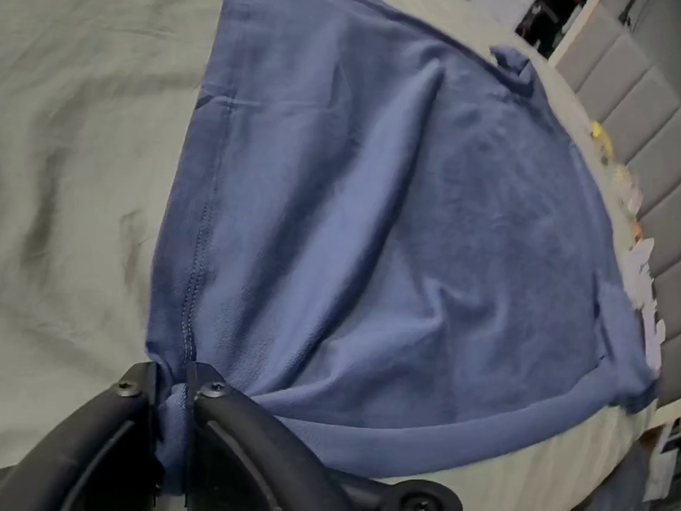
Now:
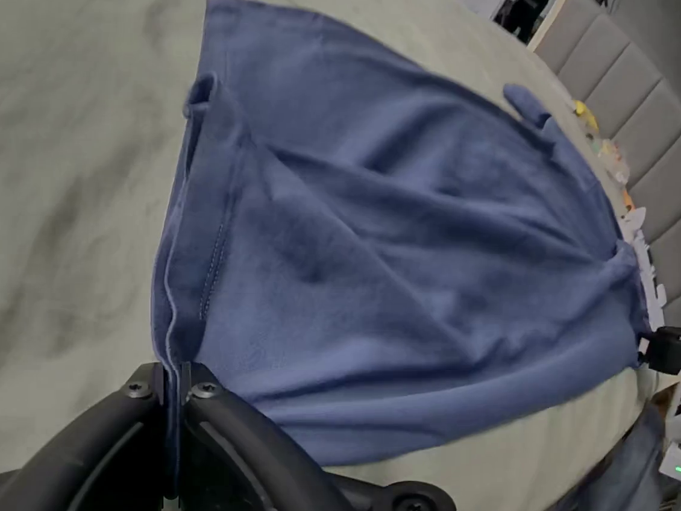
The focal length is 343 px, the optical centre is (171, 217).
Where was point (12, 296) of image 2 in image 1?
out of view
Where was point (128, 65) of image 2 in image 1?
[131, 58]
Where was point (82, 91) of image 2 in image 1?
[82, 83]
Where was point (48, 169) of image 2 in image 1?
[42, 162]
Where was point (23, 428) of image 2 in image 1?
[3, 420]
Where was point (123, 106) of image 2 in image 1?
[123, 100]
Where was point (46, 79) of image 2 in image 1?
[47, 69]
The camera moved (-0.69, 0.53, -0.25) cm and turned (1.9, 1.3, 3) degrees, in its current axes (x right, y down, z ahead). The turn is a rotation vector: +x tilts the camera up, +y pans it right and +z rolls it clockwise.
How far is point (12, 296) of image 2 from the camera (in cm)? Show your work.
Match in image 1: out of view, so can't triangulate
Depth by eye ≈ 12.2 cm
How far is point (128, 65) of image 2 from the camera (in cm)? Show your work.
Match in image 1: (131, 58)
Lens distortion: too large to triangulate
Depth by eye ≈ 19.7 cm
